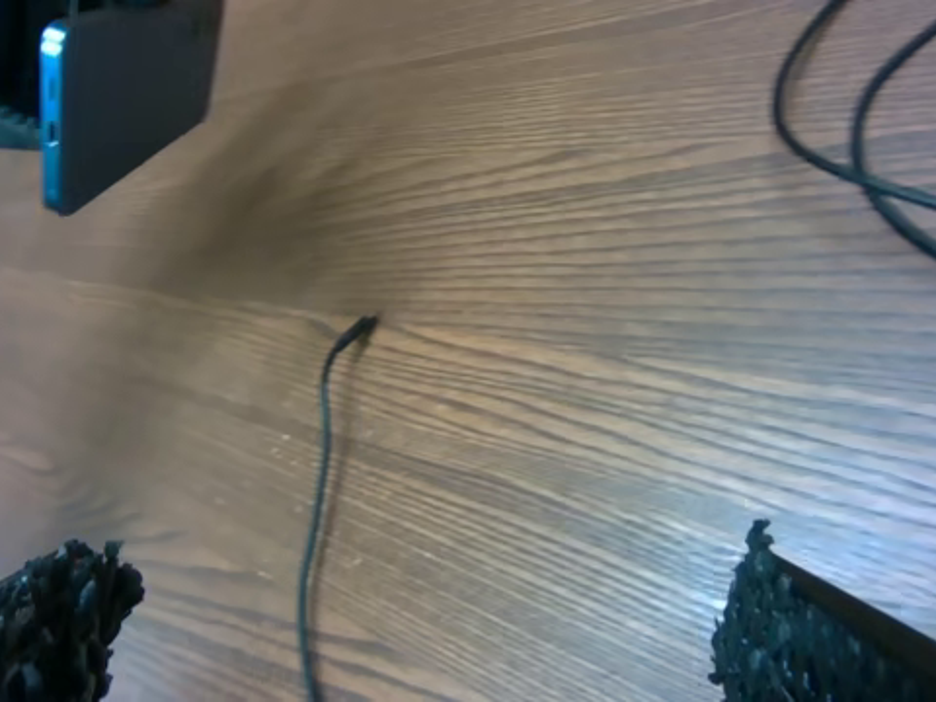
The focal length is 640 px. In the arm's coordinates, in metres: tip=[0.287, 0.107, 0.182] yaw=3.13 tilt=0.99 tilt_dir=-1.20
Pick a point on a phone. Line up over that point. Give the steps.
Phone: at (123, 88)
Spot straight below the gripper: (674, 630)
Offset right in the image ≈ -0.156 m
Offset up in the image ≈ 0.203 m
Image right, in the arm's axes = (cos(yaw), sin(yaw)) = (cos(3.13), sin(3.13)) = (-1.000, 0.012)
Image up, in the arm's axes = (-sin(yaw), cos(yaw)) = (-0.012, -1.000)
Move = offset right * image right + offset up * image up = -0.156 * (-1.000, 0.012) + 0.203 * (-0.012, -1.000) = (0.154, -0.205) m
Target = tip + move = (0.287, 0.107) + (0.154, -0.205) = (0.441, -0.098) m
Length of the move = sqrt(0.154^2 + (-0.205)^2) = 0.256 m
Lined up to begin with (within 0.02 m)? 0.256 >= 0.02, so no
